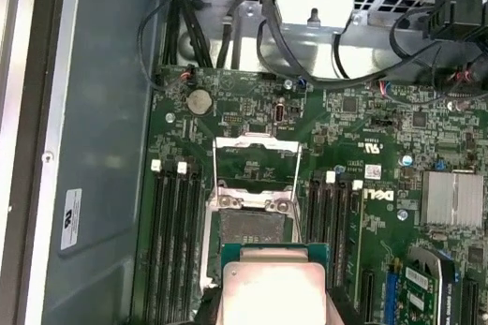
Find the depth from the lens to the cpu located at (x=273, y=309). About 0.151 m from the camera.
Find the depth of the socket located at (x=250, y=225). About 0.295 m from the camera.
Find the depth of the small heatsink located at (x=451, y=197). About 0.289 m from the camera.
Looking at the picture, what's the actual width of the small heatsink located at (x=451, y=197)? It's about 0.048 m across.
